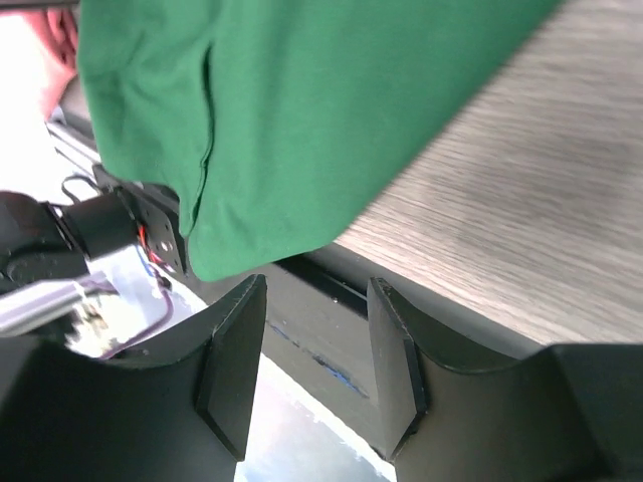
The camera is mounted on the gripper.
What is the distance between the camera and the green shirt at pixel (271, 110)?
18.2cm
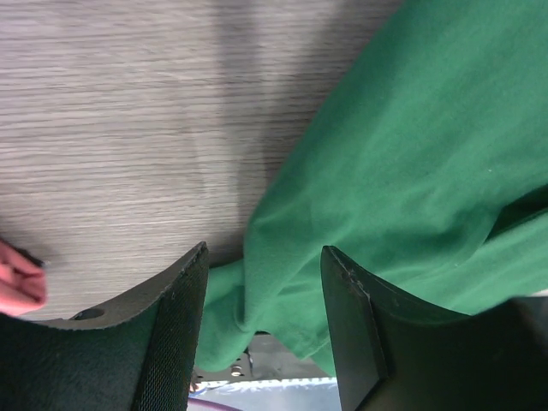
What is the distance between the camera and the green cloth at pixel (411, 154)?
14.4cm
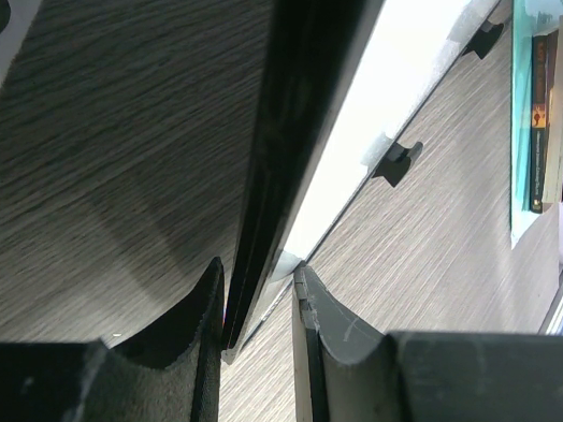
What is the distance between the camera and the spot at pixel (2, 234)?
12.5cm
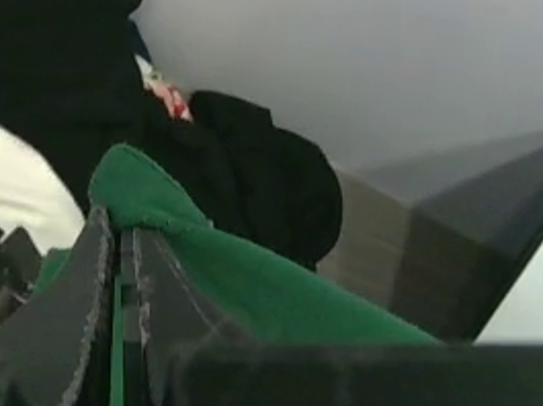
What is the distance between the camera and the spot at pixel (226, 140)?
58.5cm
